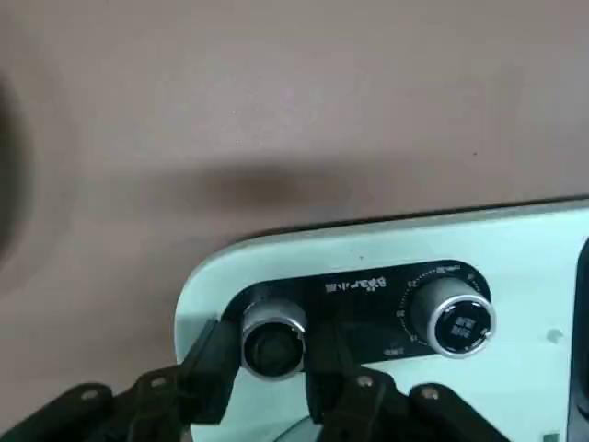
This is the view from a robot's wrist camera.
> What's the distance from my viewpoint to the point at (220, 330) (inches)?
Around 5.6 inches.
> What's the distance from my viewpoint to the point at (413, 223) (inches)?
Around 7.0 inches.
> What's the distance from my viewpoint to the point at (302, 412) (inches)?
Around 7.2 inches.
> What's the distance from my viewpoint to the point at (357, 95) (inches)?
Around 8.1 inches.
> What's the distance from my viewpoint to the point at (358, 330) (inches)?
Around 6.9 inches.
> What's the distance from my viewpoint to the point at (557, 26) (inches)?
Around 8.1 inches.
